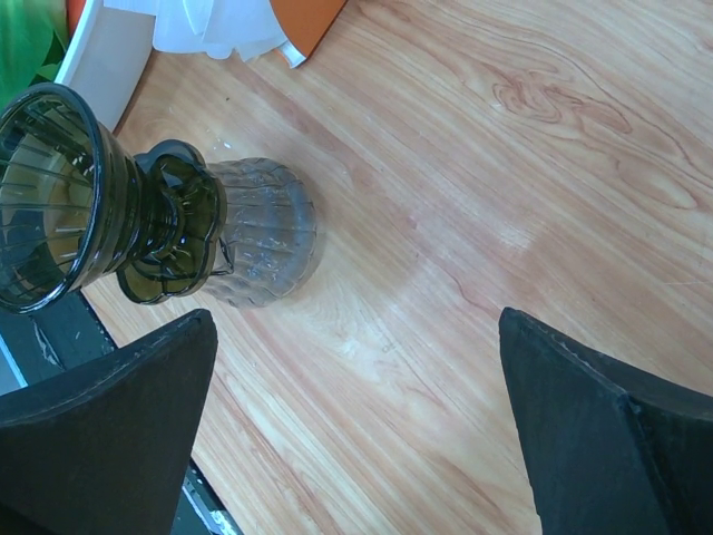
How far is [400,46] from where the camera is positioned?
0.324 metres

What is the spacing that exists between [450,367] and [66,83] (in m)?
0.361

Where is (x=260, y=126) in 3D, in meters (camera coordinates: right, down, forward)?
(-0.076, -0.111, 0.376)

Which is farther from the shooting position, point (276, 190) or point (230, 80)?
point (230, 80)

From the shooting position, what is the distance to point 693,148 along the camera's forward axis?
0.244 meters

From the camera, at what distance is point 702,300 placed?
23.9 centimetres

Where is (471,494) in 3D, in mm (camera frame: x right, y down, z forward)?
(69, 136, 285)

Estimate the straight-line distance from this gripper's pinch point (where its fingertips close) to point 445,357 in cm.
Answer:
16.5

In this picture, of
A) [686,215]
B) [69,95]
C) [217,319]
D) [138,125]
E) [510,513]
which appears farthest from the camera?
[138,125]

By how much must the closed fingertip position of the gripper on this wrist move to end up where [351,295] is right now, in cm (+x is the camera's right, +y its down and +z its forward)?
(0.2, 0.2, 18.1)

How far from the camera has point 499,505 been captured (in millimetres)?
100

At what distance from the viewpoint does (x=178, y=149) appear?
0.268 metres

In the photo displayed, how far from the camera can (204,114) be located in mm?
405

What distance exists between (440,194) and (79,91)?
30.8cm

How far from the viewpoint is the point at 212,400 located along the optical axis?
0.331 feet

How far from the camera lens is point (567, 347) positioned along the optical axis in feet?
0.305

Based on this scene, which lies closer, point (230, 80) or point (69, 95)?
point (69, 95)

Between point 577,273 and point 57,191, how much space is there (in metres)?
0.287

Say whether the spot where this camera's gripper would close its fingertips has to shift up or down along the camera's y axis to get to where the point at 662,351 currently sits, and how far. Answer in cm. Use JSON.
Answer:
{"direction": "down", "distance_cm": 2.6}

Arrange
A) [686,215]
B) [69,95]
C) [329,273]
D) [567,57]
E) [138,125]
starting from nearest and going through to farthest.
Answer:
[69,95]
[686,215]
[567,57]
[329,273]
[138,125]

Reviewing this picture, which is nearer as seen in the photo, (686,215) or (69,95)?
(69,95)

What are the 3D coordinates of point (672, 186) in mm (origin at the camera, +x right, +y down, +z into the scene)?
(165, -42, 247)

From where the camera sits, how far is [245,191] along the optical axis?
11.19 inches

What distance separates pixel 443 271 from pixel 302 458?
0.168 meters

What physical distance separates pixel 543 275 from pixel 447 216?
68 millimetres

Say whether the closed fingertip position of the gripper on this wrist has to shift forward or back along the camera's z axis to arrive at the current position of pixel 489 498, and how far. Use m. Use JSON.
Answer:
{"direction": "back", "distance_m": 0.041}

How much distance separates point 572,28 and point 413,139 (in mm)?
111
